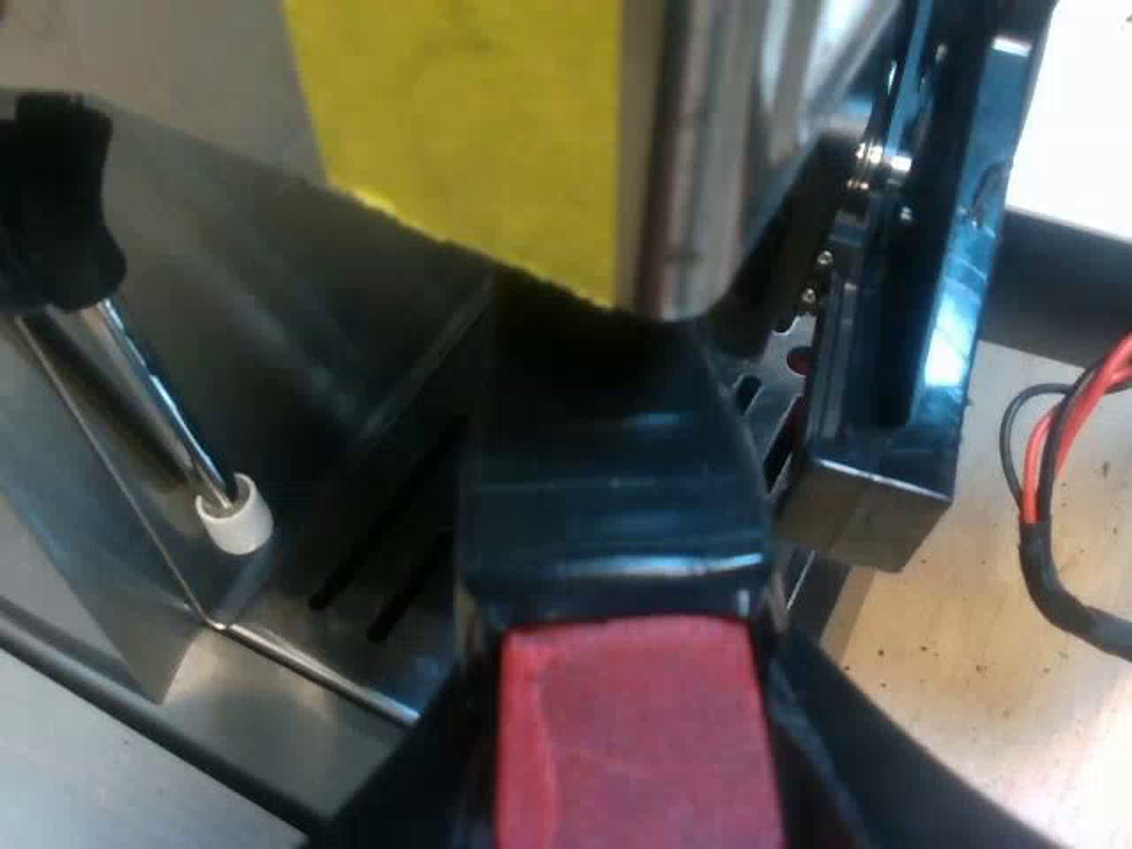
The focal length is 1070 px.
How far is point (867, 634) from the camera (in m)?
0.310
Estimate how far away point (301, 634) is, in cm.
24.4
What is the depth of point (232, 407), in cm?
21.8
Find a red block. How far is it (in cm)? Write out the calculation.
Position in the image: (634, 743)
Endpoints: (499, 732), (766, 732)
Size in pixels = 766 - 499 = 267 px
Real size: about 2.0 cm
Distance from the camera = focal length * real size / size in pixels = 1070 * 2.0 / 267 = 8.0 cm
